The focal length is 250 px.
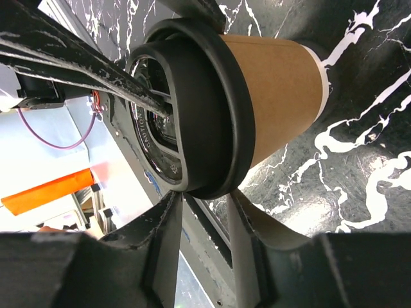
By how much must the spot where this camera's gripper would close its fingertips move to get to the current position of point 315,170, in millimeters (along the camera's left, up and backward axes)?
(-80, 9, -32)

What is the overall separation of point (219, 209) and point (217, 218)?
0.019 m

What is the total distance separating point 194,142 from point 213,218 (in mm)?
245

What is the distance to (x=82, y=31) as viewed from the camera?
49.3 centimetres

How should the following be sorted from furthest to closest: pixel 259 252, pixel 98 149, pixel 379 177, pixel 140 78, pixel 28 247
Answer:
1. pixel 98 149
2. pixel 379 177
3. pixel 140 78
4. pixel 259 252
5. pixel 28 247

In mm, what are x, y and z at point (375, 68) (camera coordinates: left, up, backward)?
(-89, 47, -132)

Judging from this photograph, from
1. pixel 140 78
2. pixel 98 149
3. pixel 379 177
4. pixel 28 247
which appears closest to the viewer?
pixel 28 247

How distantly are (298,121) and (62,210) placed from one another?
7.750 feet

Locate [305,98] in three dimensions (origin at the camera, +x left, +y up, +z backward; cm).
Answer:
(-5.2, 3.1, -13.3)

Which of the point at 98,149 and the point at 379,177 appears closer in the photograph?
the point at 379,177

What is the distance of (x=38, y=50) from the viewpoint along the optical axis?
7.7cm

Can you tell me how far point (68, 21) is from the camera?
53.8 cm

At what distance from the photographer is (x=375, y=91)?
0.135 meters

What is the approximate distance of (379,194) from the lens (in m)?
0.151

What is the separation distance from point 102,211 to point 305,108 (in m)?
0.902

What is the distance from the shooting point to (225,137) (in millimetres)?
97

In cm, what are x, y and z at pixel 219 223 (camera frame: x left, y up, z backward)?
(-1.4, -8.3, -31.6)

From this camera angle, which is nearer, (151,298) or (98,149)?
(151,298)

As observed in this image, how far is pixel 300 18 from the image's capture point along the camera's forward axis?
0.155 metres

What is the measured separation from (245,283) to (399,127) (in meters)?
0.119

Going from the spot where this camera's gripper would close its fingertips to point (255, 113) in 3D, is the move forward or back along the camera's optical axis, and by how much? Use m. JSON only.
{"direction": "back", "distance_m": 0.048}

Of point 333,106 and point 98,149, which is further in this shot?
point 98,149

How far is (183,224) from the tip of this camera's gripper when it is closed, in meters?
0.261

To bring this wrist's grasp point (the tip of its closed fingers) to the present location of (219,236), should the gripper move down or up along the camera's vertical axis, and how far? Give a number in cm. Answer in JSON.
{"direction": "down", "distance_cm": 8.6}

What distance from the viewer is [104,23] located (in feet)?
1.287

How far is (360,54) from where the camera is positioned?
0.136 metres
